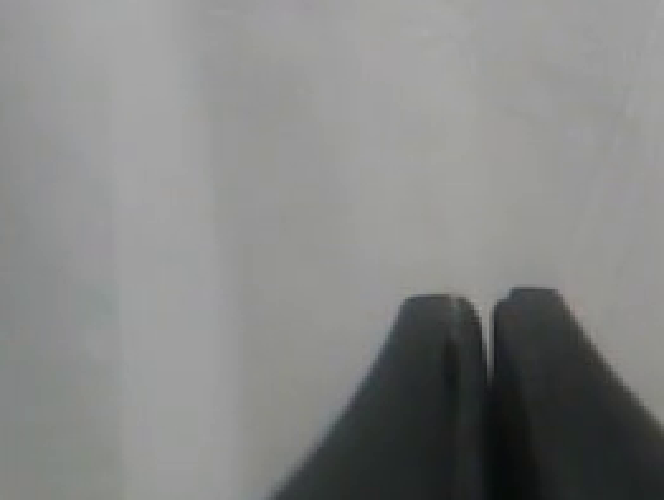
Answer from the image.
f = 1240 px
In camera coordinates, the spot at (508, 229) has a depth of 794 millimetres.
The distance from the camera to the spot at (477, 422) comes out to 102 millimetres.
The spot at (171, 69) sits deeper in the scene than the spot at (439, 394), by 595 millimetres.
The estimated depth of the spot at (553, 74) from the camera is 802 millimetres.
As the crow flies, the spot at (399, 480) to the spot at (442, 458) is 4 millimetres.
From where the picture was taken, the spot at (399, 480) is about 83 millimetres away.
